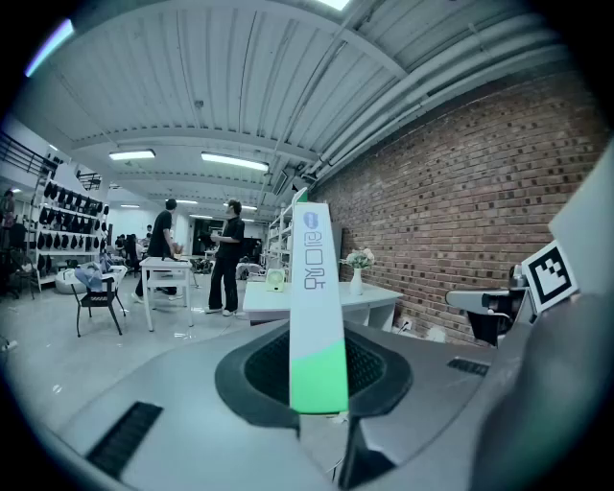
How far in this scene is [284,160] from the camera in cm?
270.6

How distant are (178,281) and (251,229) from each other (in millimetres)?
3501

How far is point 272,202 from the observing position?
4.57 metres

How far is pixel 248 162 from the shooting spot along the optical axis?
7.088 ft

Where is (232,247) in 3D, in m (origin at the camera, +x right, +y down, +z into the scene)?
(-1.052, 0.021, 1.874)

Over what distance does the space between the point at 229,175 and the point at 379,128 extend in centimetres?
357.2

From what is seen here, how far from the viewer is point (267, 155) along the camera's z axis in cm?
252.3

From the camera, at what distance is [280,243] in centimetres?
302.0

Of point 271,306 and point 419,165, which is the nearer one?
point 271,306

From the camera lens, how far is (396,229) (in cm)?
132.6

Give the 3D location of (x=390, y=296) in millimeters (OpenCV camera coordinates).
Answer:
(657, 404, 1033)

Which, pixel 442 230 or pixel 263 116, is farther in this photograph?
pixel 263 116

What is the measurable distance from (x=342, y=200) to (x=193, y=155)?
3.24m

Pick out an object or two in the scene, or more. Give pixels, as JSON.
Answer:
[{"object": "box", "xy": [314, 307]}]

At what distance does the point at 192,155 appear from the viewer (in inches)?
90.60

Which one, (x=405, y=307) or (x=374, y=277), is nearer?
(x=405, y=307)

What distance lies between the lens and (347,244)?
6.656 ft

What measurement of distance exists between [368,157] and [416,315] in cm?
193.0
